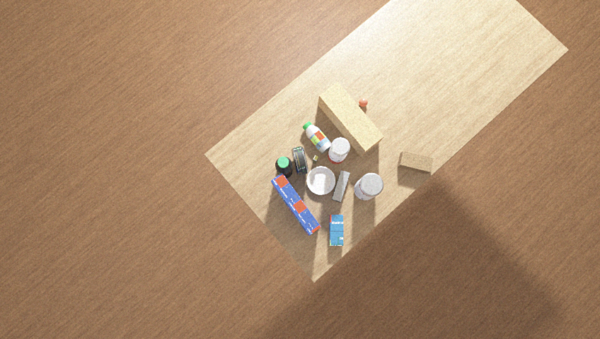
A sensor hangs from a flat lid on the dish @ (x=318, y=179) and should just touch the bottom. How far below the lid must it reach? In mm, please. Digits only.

13

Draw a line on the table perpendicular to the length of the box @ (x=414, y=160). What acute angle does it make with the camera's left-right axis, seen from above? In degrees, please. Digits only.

78

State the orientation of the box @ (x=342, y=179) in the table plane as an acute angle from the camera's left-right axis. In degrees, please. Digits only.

72

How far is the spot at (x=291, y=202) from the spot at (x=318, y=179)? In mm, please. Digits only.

172

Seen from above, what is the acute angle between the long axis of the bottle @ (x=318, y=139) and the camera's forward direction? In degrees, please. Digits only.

42

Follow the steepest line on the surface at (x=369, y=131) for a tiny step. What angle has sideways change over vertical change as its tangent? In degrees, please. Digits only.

90

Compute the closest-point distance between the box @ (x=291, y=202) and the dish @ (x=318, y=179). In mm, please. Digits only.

47

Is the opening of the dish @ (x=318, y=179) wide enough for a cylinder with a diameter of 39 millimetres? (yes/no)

Yes.

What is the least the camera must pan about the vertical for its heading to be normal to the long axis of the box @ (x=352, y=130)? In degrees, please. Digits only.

52

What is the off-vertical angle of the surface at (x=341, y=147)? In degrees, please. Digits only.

90

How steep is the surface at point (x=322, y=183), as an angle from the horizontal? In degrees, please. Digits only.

0

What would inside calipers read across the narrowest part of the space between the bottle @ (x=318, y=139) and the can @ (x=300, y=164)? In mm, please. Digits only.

37

